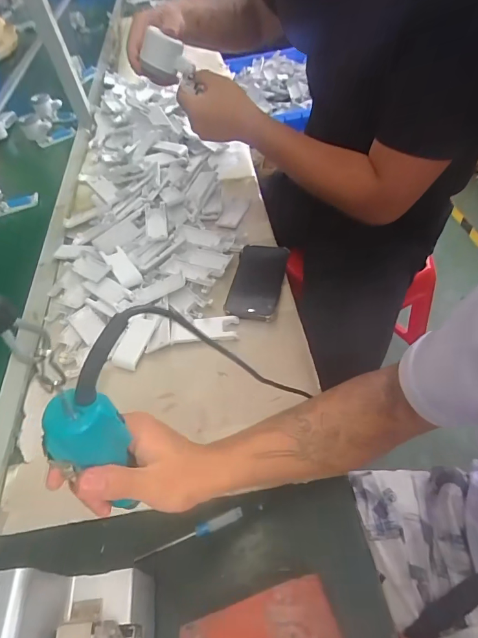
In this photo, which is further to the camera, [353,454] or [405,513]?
[405,513]

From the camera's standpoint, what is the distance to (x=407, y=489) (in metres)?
0.553

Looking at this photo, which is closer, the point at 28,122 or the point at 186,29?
the point at 186,29

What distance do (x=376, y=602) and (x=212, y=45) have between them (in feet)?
3.022

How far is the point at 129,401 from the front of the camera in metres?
0.515

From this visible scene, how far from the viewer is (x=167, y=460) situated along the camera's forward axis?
1.003ft

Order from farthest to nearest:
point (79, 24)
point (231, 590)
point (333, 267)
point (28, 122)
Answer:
point (79, 24), point (28, 122), point (333, 267), point (231, 590)

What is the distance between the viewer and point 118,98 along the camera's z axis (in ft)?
3.713

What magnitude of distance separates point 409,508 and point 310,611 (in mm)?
269

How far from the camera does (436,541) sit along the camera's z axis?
50.3cm

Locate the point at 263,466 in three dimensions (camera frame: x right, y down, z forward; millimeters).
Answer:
(24, 140, 363)

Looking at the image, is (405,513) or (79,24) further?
(79,24)

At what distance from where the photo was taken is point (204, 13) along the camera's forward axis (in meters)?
0.695

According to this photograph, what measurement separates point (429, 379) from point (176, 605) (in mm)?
327

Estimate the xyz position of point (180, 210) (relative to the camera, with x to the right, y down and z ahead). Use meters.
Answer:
(-0.114, -0.212, 0.746)

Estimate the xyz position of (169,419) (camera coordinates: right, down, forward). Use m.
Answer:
(-0.091, 0.131, 0.500)

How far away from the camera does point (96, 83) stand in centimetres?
143.7

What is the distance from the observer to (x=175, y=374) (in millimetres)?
544

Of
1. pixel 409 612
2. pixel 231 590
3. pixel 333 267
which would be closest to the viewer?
pixel 231 590

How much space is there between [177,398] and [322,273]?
1.683 ft

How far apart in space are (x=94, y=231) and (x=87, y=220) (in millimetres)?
75

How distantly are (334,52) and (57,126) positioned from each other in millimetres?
874

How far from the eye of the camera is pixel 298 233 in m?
1.215
